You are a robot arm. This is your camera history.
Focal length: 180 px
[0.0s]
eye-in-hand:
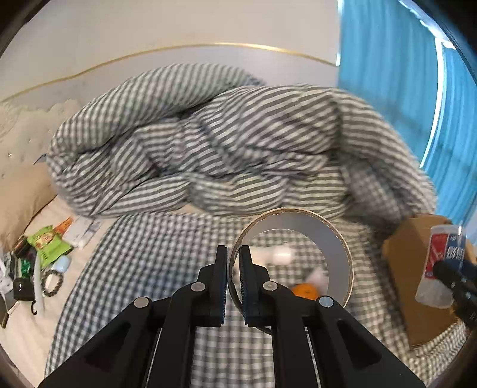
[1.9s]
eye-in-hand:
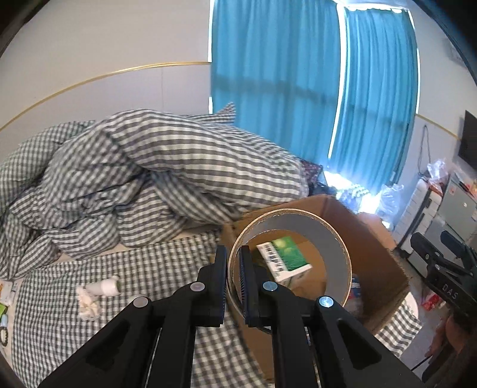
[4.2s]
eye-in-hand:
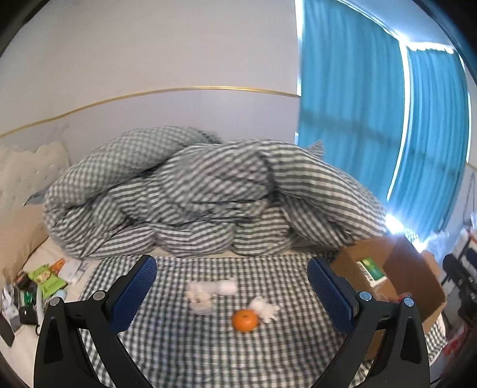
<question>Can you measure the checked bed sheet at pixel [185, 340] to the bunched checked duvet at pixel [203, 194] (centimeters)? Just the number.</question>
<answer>36.2</answer>
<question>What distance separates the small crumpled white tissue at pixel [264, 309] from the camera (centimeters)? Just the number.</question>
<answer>37.1</answer>
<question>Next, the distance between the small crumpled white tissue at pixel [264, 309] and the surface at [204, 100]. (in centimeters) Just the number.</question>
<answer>125.4</answer>
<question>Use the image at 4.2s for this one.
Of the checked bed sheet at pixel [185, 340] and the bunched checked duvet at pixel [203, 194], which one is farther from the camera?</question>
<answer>bunched checked duvet</answer>
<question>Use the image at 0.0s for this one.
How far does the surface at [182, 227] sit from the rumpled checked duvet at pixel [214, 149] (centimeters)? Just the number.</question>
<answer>20.3</answer>
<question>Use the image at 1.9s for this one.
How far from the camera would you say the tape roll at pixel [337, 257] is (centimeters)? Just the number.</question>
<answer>12.6</answer>
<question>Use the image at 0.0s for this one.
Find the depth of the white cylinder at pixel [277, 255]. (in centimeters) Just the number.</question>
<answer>34.8</answer>
